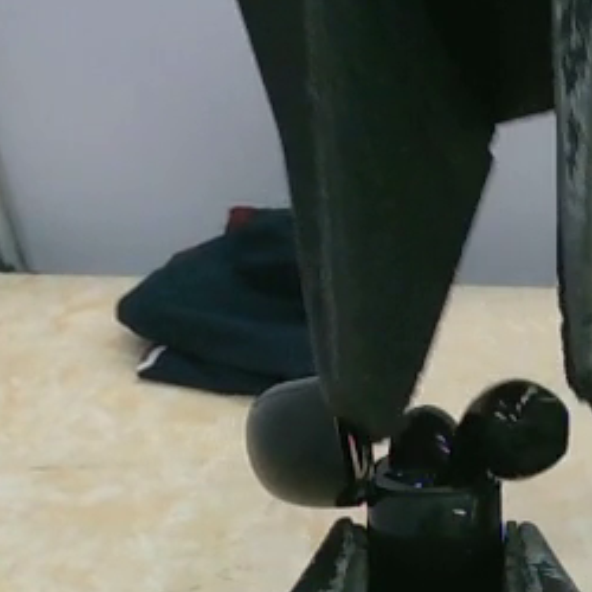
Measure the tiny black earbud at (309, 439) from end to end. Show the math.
Physical span: about 1.9 cm
Endpoints: (309, 380), (309, 505)
Span in pixels = 505 - 380 = 125 px
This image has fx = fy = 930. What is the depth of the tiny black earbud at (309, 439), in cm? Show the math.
Distance = focal length * physical span / span in pixels = 930 * 1.9 / 125 = 14.1 cm
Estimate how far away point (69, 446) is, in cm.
60.5
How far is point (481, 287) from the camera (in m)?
0.771
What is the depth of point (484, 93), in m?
0.165
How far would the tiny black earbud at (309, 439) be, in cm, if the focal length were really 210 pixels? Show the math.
Distance = focal length * physical span / span in pixels = 210 * 1.9 / 125 = 3.2 cm
